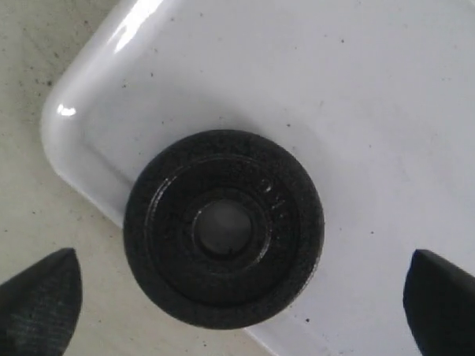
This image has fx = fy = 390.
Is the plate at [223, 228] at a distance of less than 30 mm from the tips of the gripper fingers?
no
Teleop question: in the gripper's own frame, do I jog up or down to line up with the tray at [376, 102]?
Shift up.
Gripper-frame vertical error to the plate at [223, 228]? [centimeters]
It's 2.1 cm down.
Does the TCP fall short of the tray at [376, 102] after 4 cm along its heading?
yes
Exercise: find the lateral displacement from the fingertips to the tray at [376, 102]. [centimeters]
It comes to 6.4 cm to the right.
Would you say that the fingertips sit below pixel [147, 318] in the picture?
No.
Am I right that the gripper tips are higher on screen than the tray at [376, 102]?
No.
